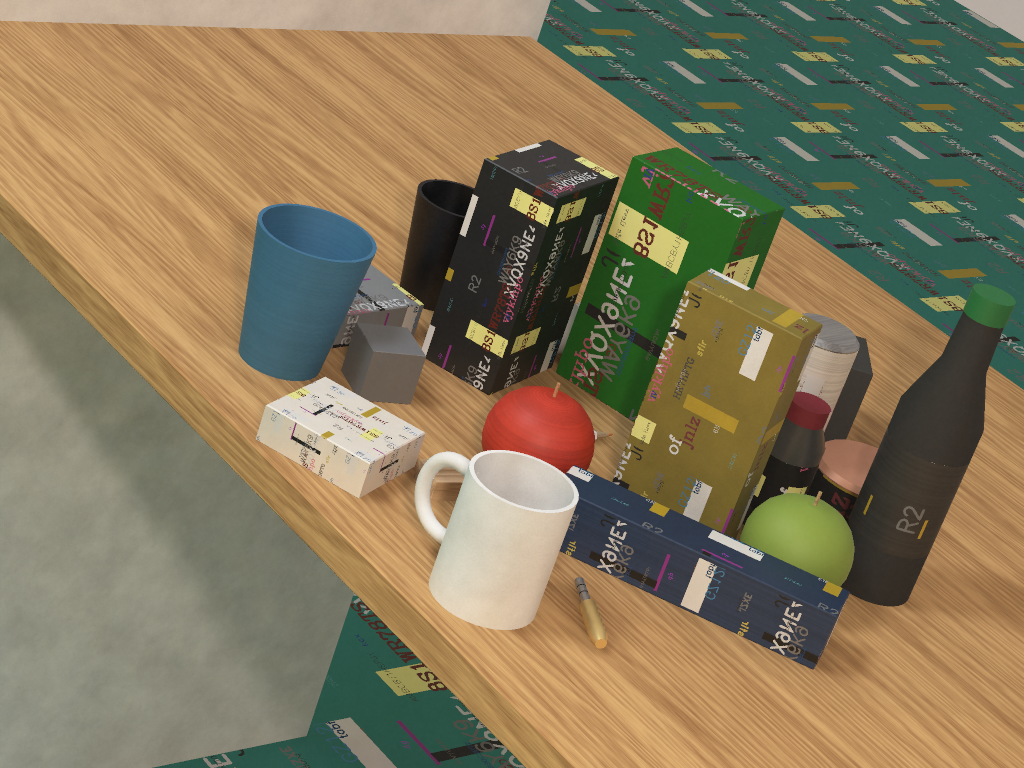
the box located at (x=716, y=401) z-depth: 1.66 m.
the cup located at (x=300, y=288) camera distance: 1.69 m.
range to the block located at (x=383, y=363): 1.73 m.
